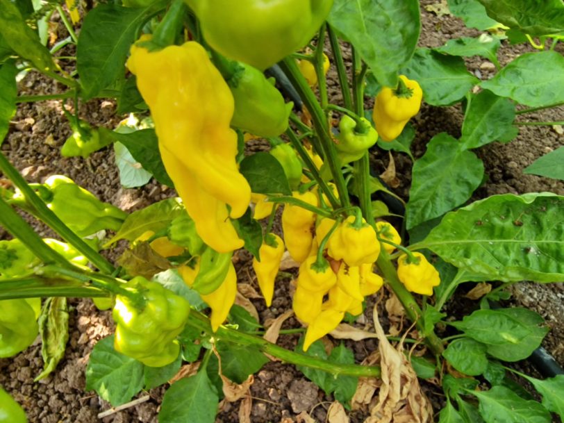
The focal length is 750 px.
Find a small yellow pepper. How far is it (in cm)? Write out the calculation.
Pixel: (417, 274)
Edges: (398, 258), (433, 286)
Size in pixels = √((433 − 398)² + (286 − 258)²) = 45 px
Actual size ≈ 3.2 cm
Depth = focal length × actual size ÷ size in pixels = 750 × 3.2 ÷ 45 = 53.3 cm
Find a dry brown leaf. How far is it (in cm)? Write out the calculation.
Pixel: (351, 333)
Edges: (329, 332), (377, 337)
Size in pixels = √((377 − 329)² + (337 − 332)²) = 48 px
Actual size ≈ 3.9 cm
Depth = focal length × actual size ÷ size in pixels = 750 × 3.9 ÷ 48 = 60.9 cm
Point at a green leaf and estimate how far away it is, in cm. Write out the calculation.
Pixel: (442, 180)
Edges: (408, 228), (462, 148)
Size in pixels = √((462 − 408)² + (228 − 148)²) = 97 px
Actual size ≈ 7.7 cm
Depth = focal length × actual size ÷ size in pixels = 750 × 7.7 ÷ 97 = 59.5 cm
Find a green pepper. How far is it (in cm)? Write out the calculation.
Pixel: (149, 324)
Edges: (148, 280), (150, 366)
Size in pixels = √((150 − 148)² + (366 − 280)²) = 86 px
Actual size ≈ 4.9 cm
Depth = focal length × actual size ÷ size in pixels = 750 × 4.9 ÷ 86 = 42.7 cm
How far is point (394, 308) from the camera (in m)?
0.633
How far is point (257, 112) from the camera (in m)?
0.370
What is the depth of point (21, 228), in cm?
39.6
